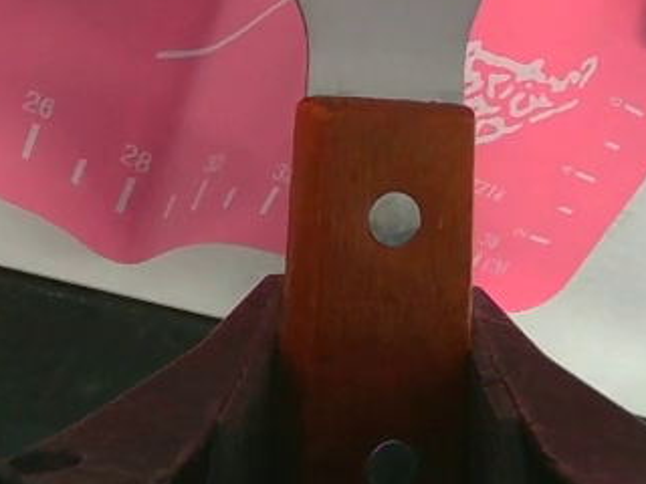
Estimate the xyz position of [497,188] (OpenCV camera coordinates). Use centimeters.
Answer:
(4.1, -1.2, 20.0)

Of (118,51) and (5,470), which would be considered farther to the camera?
(118,51)

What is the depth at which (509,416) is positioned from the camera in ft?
0.280

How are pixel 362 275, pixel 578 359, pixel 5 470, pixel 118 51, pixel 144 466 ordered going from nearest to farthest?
pixel 5 470 → pixel 144 466 → pixel 362 275 → pixel 118 51 → pixel 578 359

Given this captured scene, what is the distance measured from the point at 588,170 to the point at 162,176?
0.102 metres

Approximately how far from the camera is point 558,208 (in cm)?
21.1

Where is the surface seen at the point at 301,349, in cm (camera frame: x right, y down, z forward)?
(-0.2, 1.3, 11.0)

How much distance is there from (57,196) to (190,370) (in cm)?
7.5

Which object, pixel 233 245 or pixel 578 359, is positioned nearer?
pixel 233 245

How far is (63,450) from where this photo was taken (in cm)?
7.9

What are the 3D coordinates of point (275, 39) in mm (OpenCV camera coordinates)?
(-8, -37, 159)

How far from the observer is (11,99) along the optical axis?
0.151 meters

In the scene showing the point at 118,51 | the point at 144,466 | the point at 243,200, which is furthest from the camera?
the point at 243,200

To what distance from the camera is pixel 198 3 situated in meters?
0.150

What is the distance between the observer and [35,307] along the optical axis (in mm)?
180

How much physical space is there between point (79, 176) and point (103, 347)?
4.5cm

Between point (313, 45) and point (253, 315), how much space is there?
0.124ft

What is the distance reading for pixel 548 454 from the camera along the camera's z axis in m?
0.073

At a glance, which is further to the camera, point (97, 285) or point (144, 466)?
point (97, 285)

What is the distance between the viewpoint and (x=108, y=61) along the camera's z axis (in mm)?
152

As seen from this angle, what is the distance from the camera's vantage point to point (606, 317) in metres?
0.245

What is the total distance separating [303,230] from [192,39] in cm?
5.8

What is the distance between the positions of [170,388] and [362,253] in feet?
0.096
